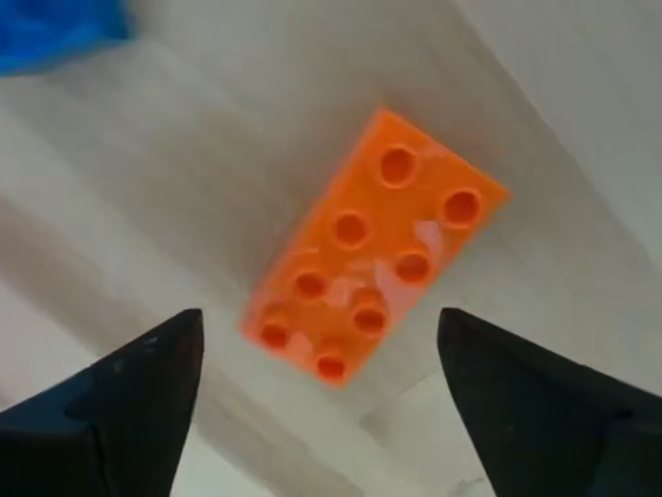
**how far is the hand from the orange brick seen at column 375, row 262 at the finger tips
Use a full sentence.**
Distance from the claw tips to the orange brick seen at column 375, row 262 is estimated at 0.8 inches.

